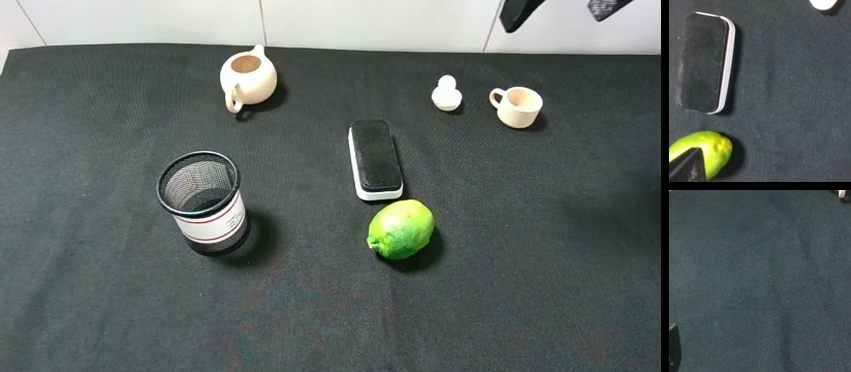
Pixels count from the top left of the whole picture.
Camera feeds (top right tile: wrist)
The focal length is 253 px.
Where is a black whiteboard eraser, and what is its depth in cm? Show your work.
Location: (704, 67)
Edges: (700, 111), (711, 14)
Apparent size = √((711 - 700)² + (111 - 14)²) = 98 px
Actual size ≈ 12.4 cm
Distance from the camera = focal length × actual size / apparent size = 253 × 12.4 / 98 = 32.0 cm
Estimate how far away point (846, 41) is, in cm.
34.2
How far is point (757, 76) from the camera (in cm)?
35.3
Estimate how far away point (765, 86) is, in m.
0.354
